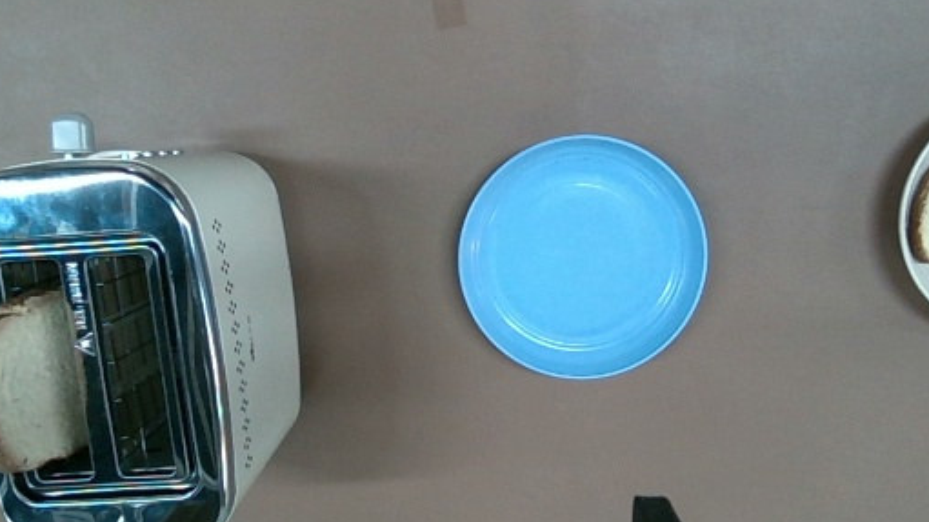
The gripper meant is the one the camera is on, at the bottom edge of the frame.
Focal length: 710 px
Relative to where the gripper currently aims, the blue plate at (582, 242) lies 9.9 centimeters right and 2.8 centimeters up.
Along where the gripper points, the separation between its tips and the toaster at (162, 242) is 24.8 centimeters.
The arm's lateral step to align the jaws with the toaster at (162, 242) is 17.0 centimeters left.
